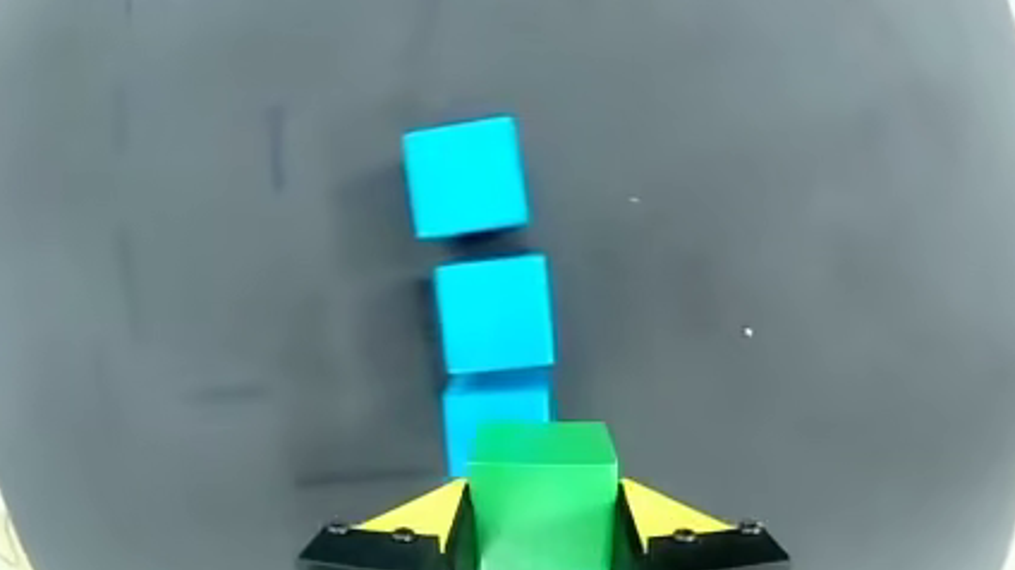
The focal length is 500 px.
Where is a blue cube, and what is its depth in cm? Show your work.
Location: (463, 166)
Opposite edges: (407, 186), (524, 170)
Span in pixels = sqrt((524 - 407)^2 + (186 - 170)^2) = 118 px
Physical span ≈ 3.2 cm
Depth = focal length * physical span / span in pixels = 500 * 3.2 / 118 = 13.6 cm
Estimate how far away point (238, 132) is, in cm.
15.5
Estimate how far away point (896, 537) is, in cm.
18.3
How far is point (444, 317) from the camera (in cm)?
13.6
